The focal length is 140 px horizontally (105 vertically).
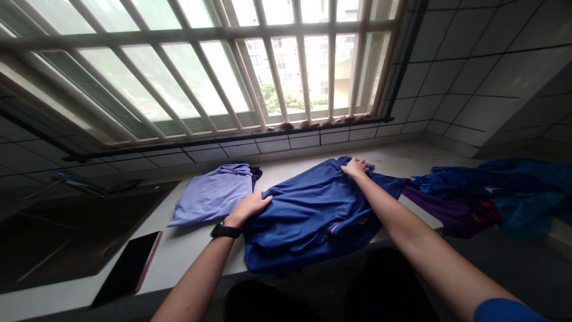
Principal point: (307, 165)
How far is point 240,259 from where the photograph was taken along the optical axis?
0.331 m

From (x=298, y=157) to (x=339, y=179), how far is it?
30.1 cm

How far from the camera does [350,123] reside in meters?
0.652

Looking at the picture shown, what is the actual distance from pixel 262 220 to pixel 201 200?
0.795 ft

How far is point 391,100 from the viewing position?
60.1 centimetres

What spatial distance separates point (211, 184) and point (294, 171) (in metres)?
0.350

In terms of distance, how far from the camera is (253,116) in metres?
0.564

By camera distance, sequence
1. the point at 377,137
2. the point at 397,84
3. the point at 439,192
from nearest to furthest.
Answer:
the point at 439,192, the point at 397,84, the point at 377,137

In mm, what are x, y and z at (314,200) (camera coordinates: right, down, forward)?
(23, 149, 450)

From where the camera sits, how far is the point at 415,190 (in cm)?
46.0

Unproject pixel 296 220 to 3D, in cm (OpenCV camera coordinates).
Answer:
(-3.2, 20.1, 38.9)

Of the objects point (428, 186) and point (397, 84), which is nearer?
point (428, 186)

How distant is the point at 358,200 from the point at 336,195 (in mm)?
71

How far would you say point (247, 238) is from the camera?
0.361 m

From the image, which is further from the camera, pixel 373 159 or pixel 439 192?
pixel 373 159

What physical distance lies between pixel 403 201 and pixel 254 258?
1.522 ft

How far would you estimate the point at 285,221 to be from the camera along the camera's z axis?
383mm

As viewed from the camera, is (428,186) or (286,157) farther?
(286,157)

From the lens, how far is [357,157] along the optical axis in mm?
692

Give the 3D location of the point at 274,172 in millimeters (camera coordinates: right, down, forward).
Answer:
(-162, 47, 702)

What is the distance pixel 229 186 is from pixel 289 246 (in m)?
0.340

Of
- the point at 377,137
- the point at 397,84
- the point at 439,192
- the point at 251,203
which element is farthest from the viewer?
the point at 377,137

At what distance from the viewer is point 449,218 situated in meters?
0.372
